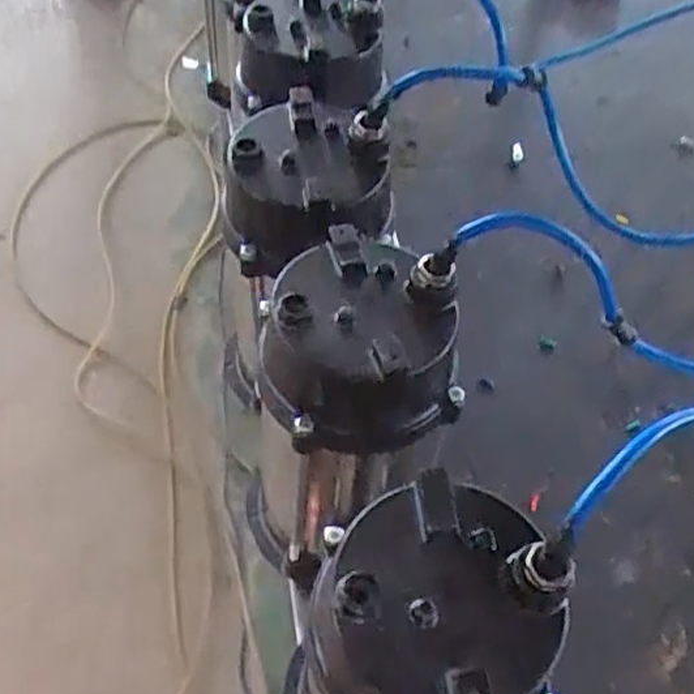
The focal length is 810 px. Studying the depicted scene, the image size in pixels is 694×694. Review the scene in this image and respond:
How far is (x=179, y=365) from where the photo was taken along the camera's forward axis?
4.981 ft

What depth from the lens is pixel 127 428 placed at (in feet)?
5.11

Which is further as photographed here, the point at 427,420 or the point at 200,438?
the point at 200,438

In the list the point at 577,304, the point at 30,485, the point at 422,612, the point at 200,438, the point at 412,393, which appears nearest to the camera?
the point at 422,612

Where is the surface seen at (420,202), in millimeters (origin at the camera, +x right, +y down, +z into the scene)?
(90, -176, 980)

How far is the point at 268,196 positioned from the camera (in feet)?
1.73

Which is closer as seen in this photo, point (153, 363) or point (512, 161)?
point (512, 161)

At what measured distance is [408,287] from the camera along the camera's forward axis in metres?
0.48

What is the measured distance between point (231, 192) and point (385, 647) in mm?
321

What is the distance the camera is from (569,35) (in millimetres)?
1082

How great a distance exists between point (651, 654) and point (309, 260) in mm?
388

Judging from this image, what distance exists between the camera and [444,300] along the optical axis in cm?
47.2

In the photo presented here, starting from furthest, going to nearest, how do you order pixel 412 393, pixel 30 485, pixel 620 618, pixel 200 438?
pixel 30 485 > pixel 200 438 > pixel 620 618 > pixel 412 393

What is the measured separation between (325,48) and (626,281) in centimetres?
39.3

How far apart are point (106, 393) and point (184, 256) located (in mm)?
367

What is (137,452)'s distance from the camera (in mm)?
1562

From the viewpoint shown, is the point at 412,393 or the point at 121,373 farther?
the point at 121,373

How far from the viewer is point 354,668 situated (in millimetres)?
375

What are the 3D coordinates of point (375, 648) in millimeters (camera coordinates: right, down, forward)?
(13, 137, 367)

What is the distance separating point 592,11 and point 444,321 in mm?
809

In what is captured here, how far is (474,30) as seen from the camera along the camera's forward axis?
3.728 feet

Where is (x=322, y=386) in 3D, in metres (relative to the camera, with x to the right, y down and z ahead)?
(-0.014, 0.022, 0.456)

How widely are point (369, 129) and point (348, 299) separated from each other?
0.435 feet
